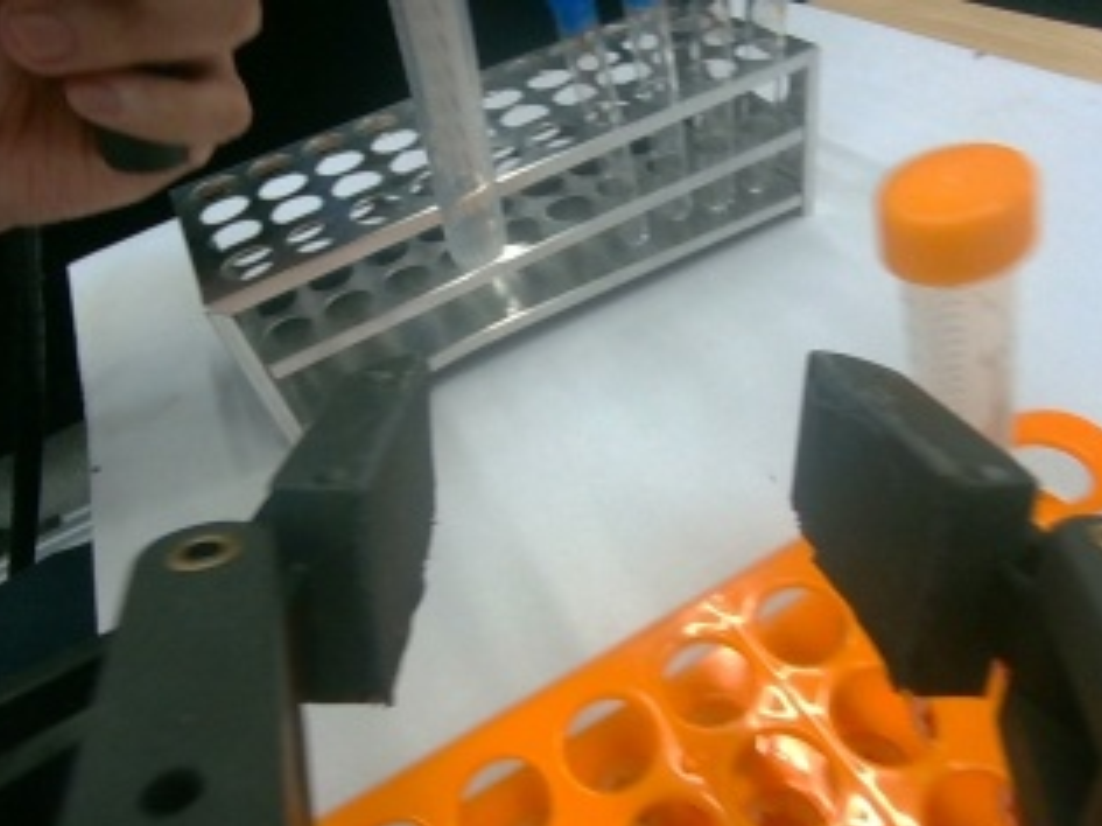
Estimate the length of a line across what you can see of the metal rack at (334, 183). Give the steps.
Physical size ≈ 24.1 cm
Edges: (215, 321), (813, 71)
Size in pixels = sqrt((813 - 215)^2 + (321 - 71)^2) = 648 px
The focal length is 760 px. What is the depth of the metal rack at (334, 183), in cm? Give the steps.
Distance = focal length * physical size / size in pixels = 760 * 24.1 / 648 = 28.3 cm
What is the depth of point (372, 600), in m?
0.079
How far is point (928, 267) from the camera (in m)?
0.108
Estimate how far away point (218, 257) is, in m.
0.260
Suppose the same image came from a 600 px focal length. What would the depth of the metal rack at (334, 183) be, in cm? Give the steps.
Distance = focal length * physical size / size in pixels = 600 * 24.1 / 648 = 22.3 cm
